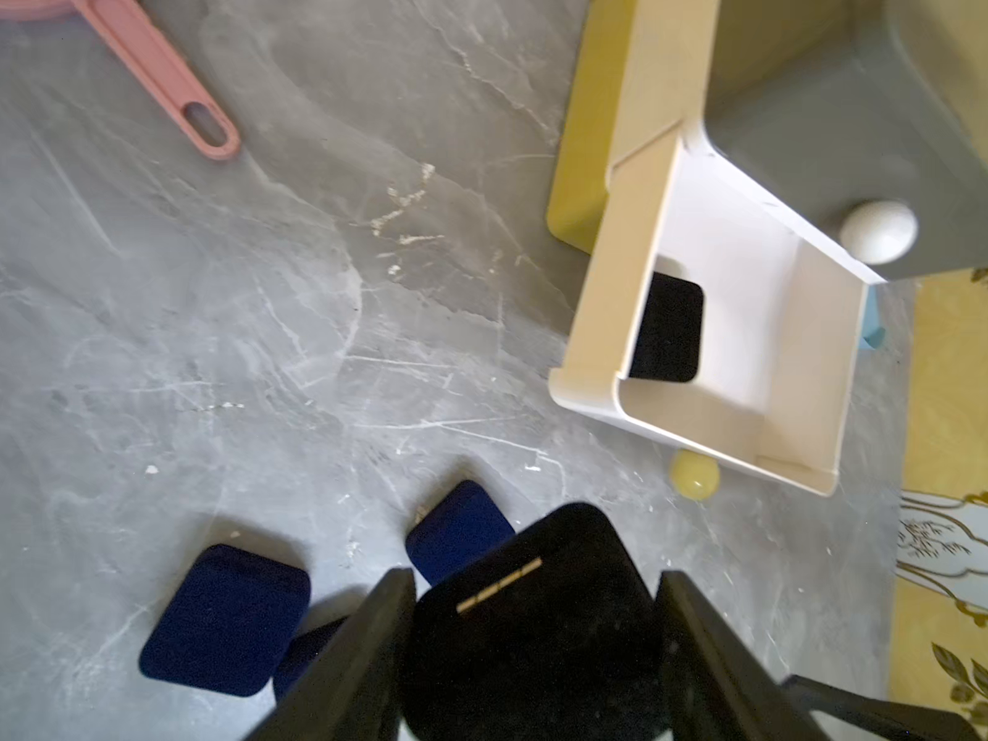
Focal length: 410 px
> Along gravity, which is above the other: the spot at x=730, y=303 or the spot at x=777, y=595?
spot at x=730, y=303
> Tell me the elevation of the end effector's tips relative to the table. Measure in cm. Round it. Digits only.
19
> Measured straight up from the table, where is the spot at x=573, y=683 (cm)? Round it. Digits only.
21
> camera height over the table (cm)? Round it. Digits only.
28
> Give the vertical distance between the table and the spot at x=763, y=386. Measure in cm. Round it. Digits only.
8
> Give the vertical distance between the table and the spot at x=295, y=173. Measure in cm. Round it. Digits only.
0
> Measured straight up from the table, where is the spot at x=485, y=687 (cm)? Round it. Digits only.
20
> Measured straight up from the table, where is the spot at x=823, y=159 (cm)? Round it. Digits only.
17
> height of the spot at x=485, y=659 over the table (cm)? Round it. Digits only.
20
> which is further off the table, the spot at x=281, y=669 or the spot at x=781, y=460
spot at x=781, y=460
